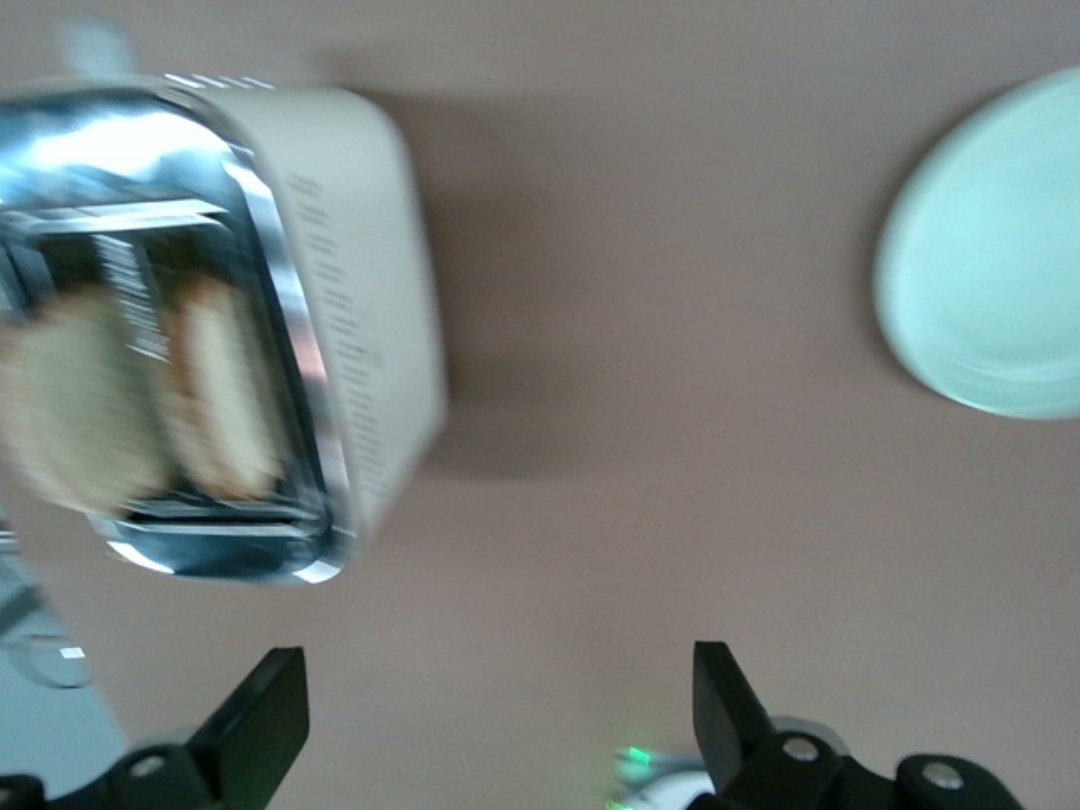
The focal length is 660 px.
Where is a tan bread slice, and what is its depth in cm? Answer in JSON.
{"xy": [88, 442], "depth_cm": 29.8}
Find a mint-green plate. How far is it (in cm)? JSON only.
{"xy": [976, 282], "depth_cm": 39.6}
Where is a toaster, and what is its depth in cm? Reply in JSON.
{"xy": [275, 186], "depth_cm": 26.8}
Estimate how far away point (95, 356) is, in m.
0.30
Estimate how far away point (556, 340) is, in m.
0.46
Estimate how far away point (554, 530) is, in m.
0.53
